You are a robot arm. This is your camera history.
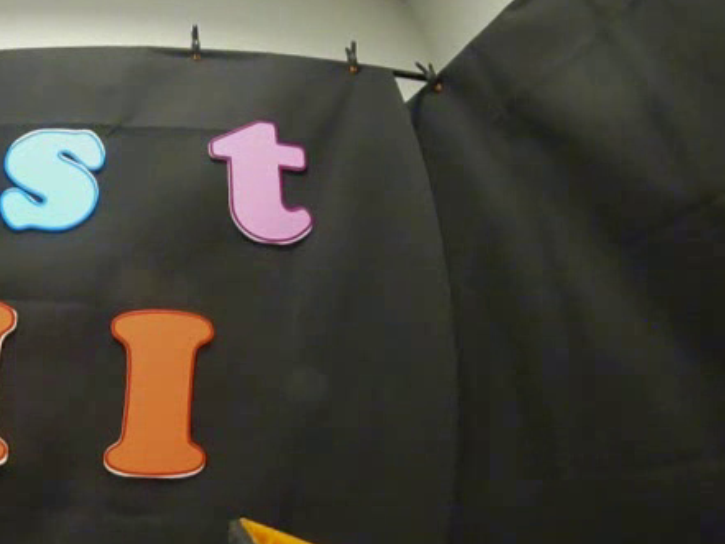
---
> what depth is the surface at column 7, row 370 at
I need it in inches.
The distance from the camera to the surface at column 7, row 370 is 24 in.
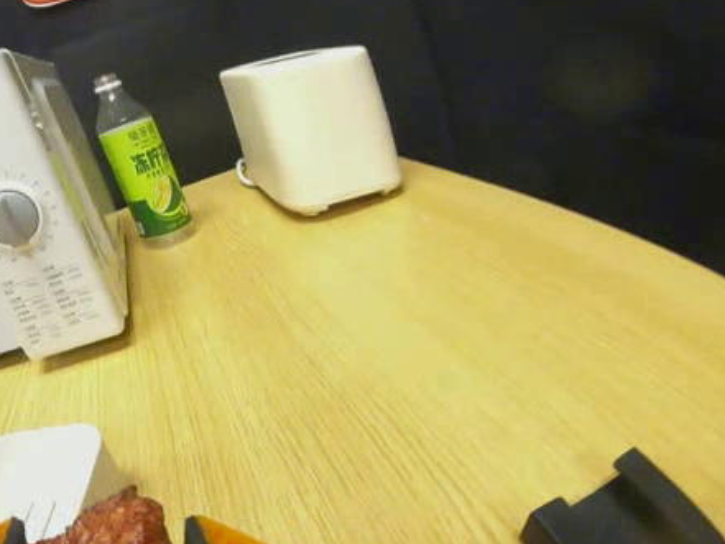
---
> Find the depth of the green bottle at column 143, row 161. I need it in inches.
Looking through the camera, the green bottle at column 143, row 161 is about 19 in away.
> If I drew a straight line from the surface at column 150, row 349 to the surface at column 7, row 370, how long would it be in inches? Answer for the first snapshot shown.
In the real scene, the surface at column 150, row 349 and the surface at column 7, row 370 are separated by 9 in, point to point.
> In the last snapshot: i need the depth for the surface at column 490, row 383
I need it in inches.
From where the picture was taken, the surface at column 490, row 383 is about 11 in away.
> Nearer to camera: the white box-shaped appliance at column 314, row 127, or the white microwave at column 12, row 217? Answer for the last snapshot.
In the depth comparison of the white box-shaped appliance at column 314, row 127 and the white microwave at column 12, row 217, the closer one is the white microwave.
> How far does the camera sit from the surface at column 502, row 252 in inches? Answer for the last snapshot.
The estimated depth of the surface at column 502, row 252 from the camera is 16 in.
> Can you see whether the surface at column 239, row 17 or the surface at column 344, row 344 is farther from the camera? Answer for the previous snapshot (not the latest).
Comparing the surface at column 239, row 17 with the surface at column 344, row 344, the object at greater depth is the surface at column 239, row 17.
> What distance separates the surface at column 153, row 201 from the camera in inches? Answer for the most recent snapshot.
From the lens, the surface at column 153, row 201 is about 19 in away.
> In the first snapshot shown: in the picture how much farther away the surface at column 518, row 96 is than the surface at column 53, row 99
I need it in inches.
With the surface at column 53, row 99 set to zero depth, the surface at column 518, row 96 sits at 6 in.
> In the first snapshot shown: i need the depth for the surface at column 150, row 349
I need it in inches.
The surface at column 150, row 349 appears at a camera distance of 28 in.
